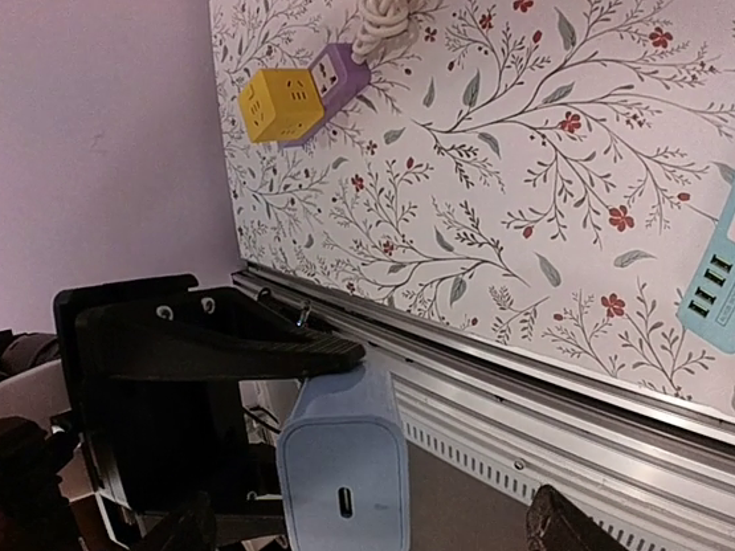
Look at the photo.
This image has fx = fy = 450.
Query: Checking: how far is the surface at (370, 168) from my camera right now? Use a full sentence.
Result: In camera coordinates, the surface at (370, 168) has a depth of 45.2 centimeters.
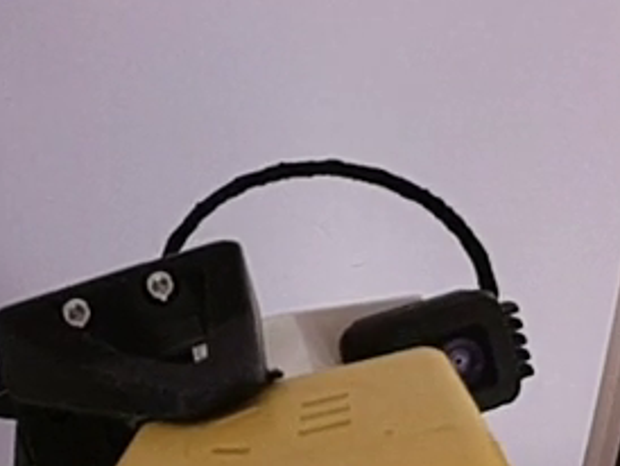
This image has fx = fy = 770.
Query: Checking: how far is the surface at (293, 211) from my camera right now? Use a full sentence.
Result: In camera coordinates, the surface at (293, 211) has a depth of 70.2 centimeters.
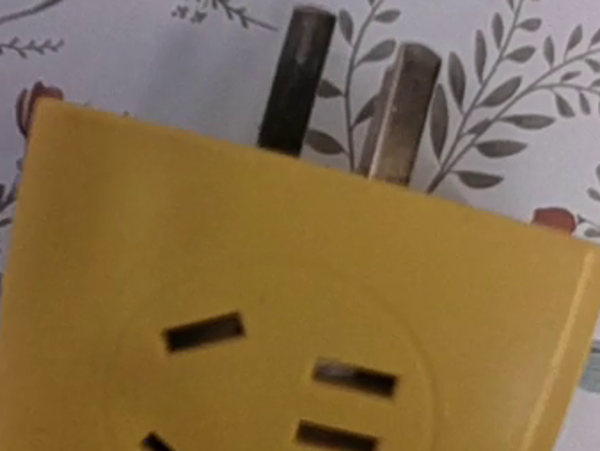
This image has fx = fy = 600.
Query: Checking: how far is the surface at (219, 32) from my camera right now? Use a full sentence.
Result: In camera coordinates, the surface at (219, 32) has a depth of 10.9 centimeters.
